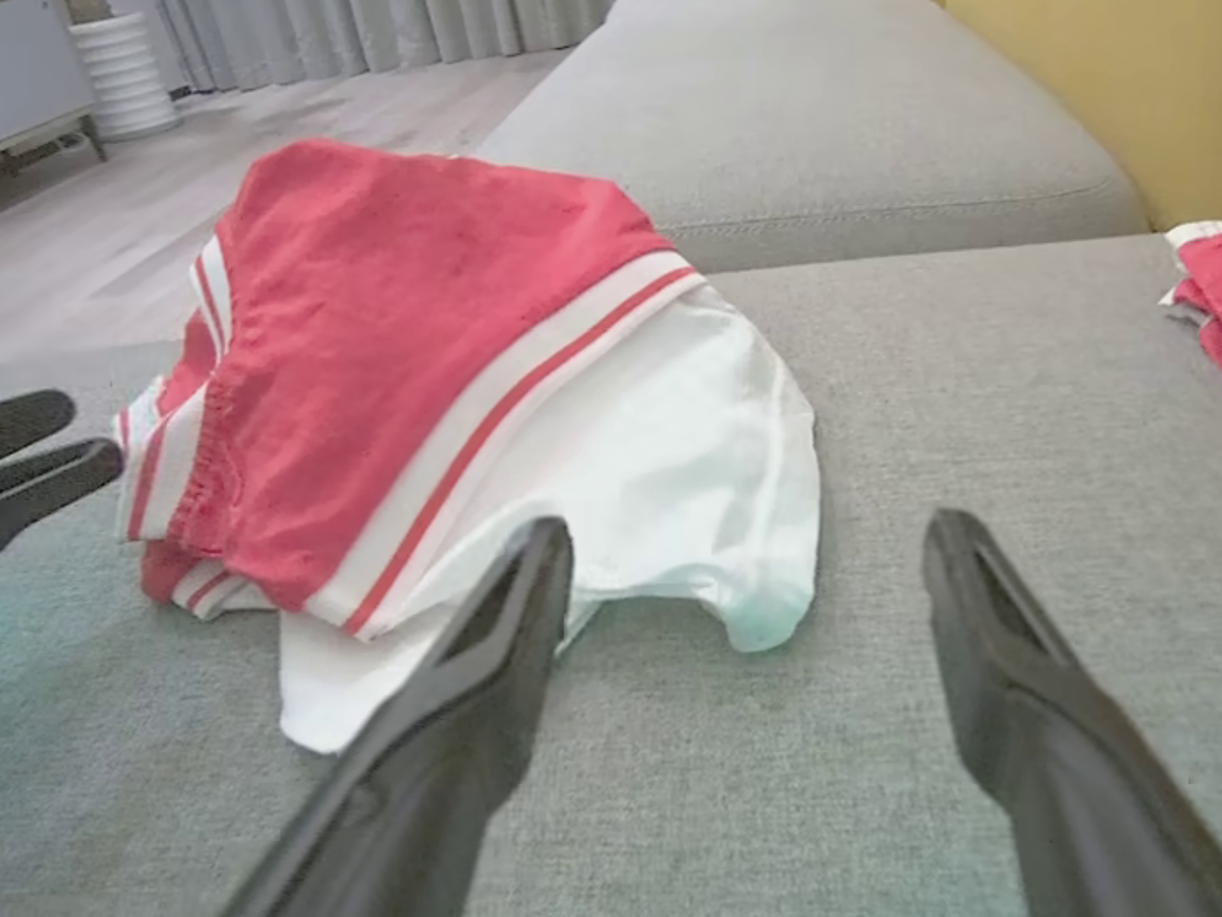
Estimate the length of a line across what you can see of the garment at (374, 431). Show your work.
Physical size ≈ 17.6 cm
Edges: (125, 490), (762, 341)
Size in the image = √((762 − 125)² + (490 − 341)²) = 654 px
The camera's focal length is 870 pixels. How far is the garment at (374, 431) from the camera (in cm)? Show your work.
Distance = focal length × physical size ÷ size in the image = 870 × 17.6 ÷ 654 = 23.4 cm
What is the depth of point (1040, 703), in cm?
7.7
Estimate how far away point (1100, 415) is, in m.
0.27
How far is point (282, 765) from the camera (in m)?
0.19
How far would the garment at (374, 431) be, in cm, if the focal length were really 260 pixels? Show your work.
Distance = focal length × physical size ÷ size in the image = 260 × 17.6 ÷ 654 = 7.0 cm
